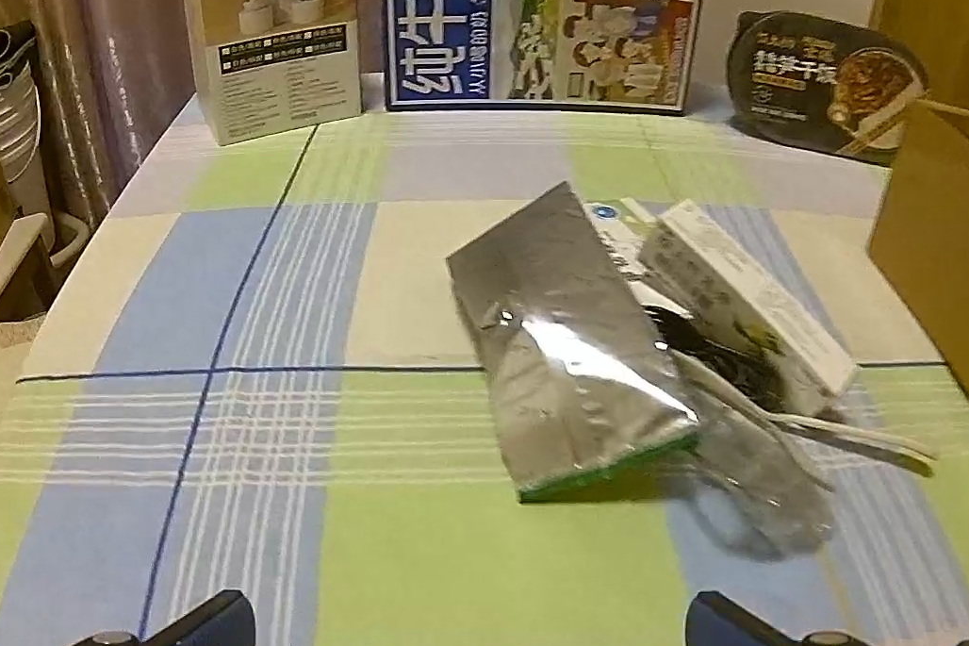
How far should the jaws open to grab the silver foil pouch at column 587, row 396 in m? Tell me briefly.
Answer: It measures about 0.077m.
